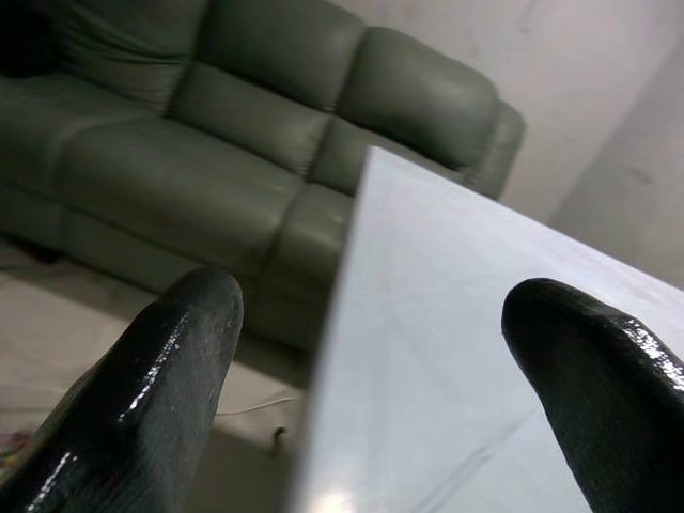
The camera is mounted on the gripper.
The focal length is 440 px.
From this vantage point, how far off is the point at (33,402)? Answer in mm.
866
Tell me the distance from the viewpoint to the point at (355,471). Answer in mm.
181
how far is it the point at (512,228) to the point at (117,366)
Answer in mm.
739
